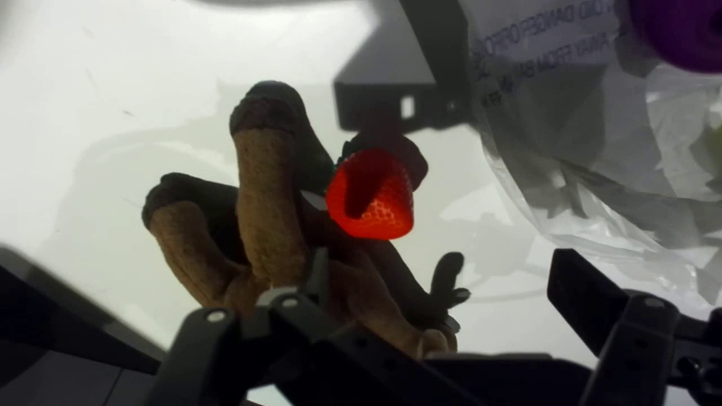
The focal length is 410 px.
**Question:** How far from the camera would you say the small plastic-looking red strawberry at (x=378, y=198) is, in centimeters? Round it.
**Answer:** 19 centimeters

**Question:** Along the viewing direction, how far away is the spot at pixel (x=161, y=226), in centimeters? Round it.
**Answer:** 21 centimeters

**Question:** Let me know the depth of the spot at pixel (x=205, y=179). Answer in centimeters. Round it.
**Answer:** 23 centimeters

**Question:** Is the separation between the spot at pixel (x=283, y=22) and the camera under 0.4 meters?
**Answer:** yes

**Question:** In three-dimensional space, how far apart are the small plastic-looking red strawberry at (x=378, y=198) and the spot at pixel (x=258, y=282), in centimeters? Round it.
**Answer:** 7 centimeters

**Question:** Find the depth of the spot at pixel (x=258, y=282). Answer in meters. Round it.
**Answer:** 0.18 meters

